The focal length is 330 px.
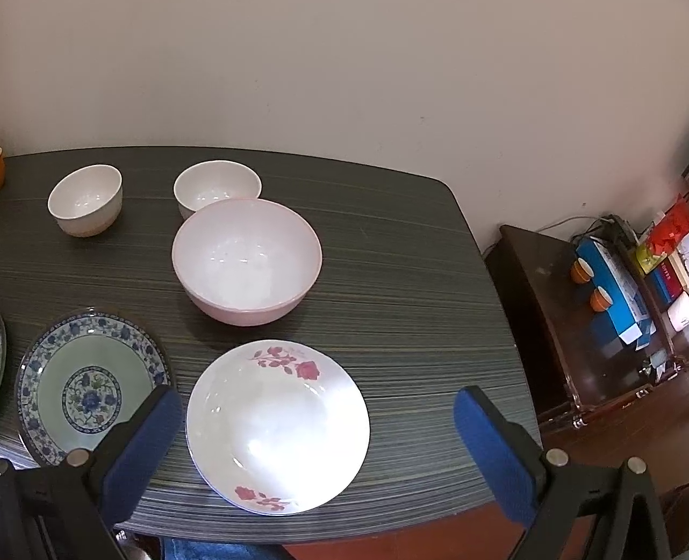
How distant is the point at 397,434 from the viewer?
0.318 meters

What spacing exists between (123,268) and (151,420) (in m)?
0.347

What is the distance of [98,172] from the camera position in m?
0.364

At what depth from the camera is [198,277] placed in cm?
33.7

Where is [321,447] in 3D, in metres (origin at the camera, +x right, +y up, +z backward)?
(-0.020, -0.160, -0.287)

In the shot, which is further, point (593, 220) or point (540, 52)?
point (593, 220)

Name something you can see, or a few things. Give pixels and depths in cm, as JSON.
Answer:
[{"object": "rose plate", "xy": [277, 425], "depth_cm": 29.2}, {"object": "large pink bowl", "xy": [246, 261], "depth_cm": 38.2}, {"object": "dark side cabinet", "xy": [591, 326], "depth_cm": 62.9}]

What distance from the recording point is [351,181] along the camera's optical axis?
1.864ft

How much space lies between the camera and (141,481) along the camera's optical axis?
0.065 meters

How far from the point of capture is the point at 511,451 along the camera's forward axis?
6.8 centimetres

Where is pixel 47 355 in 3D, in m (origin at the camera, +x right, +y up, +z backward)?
(-0.321, -0.081, -0.244)

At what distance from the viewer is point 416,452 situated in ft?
1.016

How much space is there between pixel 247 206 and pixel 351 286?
16.3cm

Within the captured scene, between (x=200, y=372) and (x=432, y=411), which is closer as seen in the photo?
(x=200, y=372)

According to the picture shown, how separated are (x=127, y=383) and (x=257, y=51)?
0.493 metres

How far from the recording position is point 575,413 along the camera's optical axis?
48.6 centimetres

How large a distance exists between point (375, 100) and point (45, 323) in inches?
23.26

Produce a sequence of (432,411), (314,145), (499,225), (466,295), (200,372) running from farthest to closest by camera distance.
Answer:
(499,225) > (314,145) > (466,295) > (432,411) > (200,372)
